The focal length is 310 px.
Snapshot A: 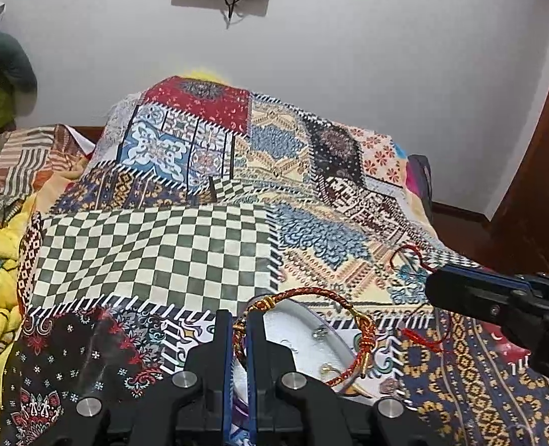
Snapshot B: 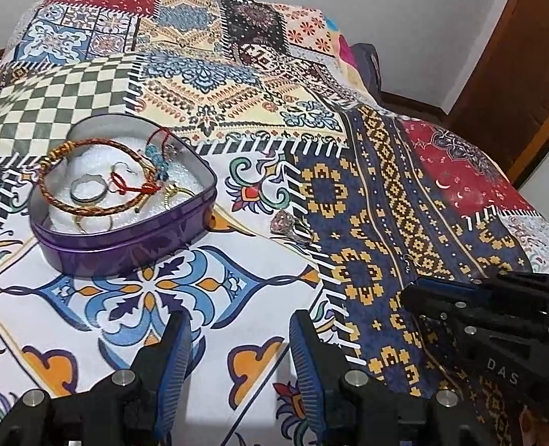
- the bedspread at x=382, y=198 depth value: 24.8 cm
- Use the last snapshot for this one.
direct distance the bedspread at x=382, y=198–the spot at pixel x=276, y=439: 19.8 cm
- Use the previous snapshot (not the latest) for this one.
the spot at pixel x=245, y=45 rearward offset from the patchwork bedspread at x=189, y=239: 94.9 cm
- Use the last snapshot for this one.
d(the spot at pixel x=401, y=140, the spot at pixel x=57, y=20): 58.6 cm
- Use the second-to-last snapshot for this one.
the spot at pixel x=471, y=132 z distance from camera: 157.7 cm
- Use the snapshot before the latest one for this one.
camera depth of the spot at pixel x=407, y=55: 129.5 cm
